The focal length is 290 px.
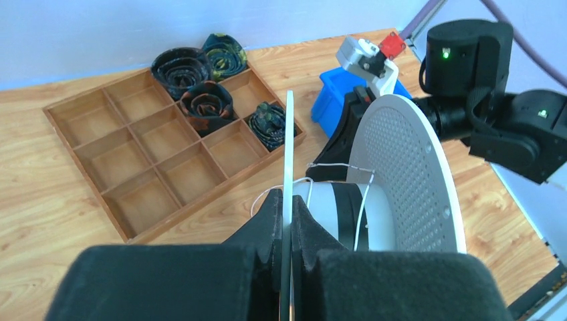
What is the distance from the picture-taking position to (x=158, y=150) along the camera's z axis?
1.656 feet

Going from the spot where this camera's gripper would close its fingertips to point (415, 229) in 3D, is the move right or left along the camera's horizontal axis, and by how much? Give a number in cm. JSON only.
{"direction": "right", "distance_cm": 5.9}

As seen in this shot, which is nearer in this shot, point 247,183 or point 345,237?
point 345,237

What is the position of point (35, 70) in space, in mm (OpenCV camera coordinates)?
(-428, -157, 481)

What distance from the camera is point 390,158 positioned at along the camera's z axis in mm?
162

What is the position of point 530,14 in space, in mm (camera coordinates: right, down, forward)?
(518, -319, 612)

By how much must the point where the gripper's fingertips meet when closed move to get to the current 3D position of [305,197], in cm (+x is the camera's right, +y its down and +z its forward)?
(1.1, 0.2, 2.1)

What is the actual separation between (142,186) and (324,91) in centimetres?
35.7

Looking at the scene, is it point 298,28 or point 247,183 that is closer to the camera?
point 247,183

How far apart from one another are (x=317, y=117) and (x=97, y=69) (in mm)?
429

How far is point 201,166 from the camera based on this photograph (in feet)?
1.68

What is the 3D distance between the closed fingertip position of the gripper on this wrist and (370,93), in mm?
206

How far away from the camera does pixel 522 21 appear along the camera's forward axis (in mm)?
627

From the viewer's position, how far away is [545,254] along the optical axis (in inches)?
24.93

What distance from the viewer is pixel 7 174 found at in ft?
1.43

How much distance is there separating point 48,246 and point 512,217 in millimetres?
892

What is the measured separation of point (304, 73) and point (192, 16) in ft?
0.87

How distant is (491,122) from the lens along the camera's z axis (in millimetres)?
284

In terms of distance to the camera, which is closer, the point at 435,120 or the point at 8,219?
the point at 435,120

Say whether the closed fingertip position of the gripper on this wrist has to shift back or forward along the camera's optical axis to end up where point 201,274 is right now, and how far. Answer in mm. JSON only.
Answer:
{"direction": "back", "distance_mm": 117}

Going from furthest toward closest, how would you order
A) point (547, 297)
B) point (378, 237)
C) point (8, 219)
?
point (547, 297) > point (8, 219) > point (378, 237)

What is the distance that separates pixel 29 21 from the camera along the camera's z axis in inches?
16.31

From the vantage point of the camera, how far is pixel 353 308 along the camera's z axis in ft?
0.10

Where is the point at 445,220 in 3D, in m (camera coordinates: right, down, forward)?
(0.061, 0.022, 0.111)

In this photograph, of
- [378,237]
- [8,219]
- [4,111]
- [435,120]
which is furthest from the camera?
[4,111]

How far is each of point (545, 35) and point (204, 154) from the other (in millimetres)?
738

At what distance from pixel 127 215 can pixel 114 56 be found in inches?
11.61
